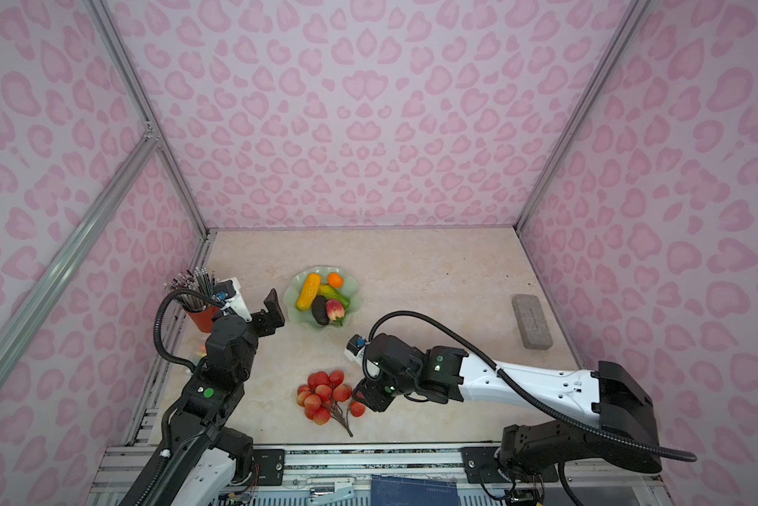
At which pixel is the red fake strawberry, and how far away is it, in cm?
(334, 309), 93.7 cm
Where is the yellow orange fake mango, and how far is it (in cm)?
(312, 286), 99.7 cm
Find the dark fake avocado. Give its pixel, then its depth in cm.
(319, 303), 98.5 cm
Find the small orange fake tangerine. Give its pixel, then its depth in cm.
(334, 278), 101.4 cm
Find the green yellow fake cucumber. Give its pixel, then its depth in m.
(329, 293), 1.001 m
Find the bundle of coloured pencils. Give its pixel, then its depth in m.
(201, 279), 0.924 m
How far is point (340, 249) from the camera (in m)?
1.170
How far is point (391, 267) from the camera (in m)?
1.124
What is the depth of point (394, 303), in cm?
103.6
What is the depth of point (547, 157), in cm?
105.1
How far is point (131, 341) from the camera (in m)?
0.877
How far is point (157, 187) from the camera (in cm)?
99.8
